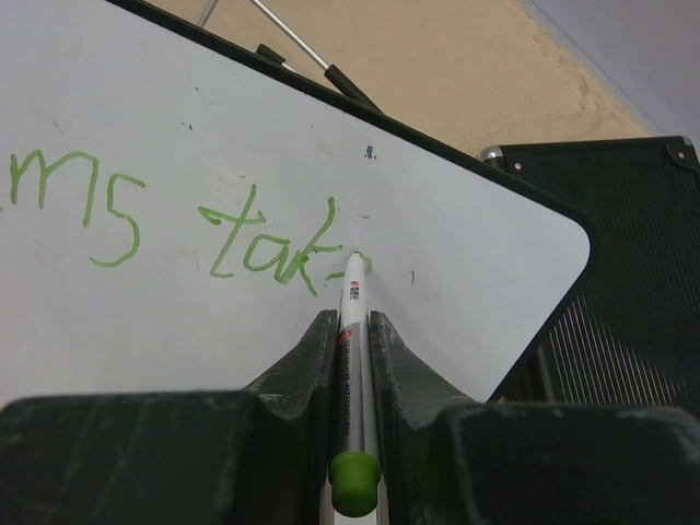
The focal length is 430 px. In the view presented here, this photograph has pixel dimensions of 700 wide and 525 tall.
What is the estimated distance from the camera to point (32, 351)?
0.717ft

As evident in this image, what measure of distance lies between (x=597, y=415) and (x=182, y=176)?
18.9cm

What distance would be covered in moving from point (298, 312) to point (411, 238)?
0.066m

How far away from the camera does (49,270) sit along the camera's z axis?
0.202 metres

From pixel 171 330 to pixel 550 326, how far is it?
19.4 cm

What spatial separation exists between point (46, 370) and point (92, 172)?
4.41 inches

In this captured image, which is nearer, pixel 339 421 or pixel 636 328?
pixel 339 421

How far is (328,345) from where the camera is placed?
0.109 m

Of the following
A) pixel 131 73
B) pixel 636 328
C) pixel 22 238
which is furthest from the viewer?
pixel 636 328

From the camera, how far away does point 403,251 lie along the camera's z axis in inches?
8.04

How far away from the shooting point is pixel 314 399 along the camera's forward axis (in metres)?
0.077

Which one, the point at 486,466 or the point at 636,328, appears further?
the point at 636,328

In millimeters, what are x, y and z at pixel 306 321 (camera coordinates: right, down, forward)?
(-26, 26, 215)

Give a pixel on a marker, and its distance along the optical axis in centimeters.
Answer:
(352, 287), 15.7 centimeters

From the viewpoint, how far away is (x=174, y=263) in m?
0.203

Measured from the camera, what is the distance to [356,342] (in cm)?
11.8

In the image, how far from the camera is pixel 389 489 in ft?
0.223

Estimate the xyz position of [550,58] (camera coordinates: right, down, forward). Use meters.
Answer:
(0.204, -0.225, 0.453)
